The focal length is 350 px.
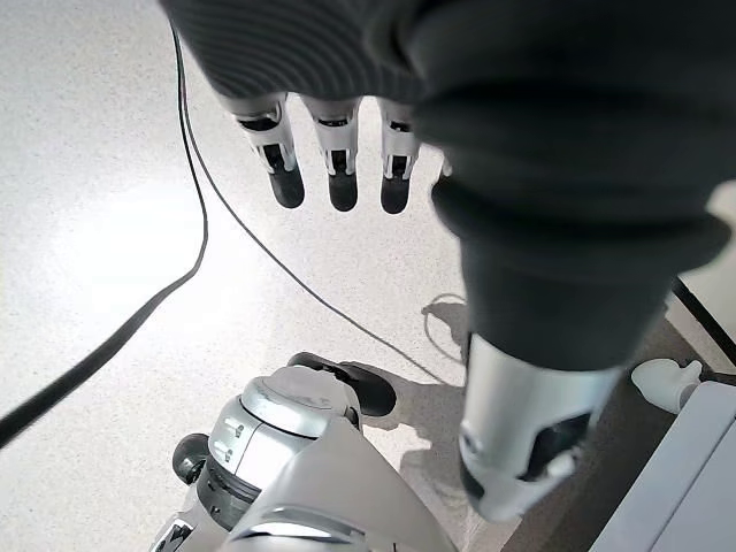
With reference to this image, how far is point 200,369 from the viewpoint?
0.60 meters

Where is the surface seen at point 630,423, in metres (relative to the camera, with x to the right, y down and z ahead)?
(0.551, 0.247, 0.744)

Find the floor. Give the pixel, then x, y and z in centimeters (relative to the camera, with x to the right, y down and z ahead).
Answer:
(105, 229), at (-42.9, -12.4, 59.6)

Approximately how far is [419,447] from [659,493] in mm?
376

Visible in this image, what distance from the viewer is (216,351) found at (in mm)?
611

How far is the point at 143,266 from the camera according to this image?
59.8cm

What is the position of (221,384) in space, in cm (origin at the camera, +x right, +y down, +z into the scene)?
(-24.4, 13.7, 60.9)

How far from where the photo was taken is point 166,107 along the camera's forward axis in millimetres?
609

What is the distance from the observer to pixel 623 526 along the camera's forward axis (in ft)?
1.87

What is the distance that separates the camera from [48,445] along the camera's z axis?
56.0 centimetres

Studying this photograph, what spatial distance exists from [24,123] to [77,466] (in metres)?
0.57

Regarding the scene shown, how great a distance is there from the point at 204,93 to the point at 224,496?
2.158 ft

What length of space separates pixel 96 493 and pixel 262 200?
547 millimetres

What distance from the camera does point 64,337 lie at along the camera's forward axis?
579 millimetres

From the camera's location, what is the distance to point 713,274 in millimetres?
718
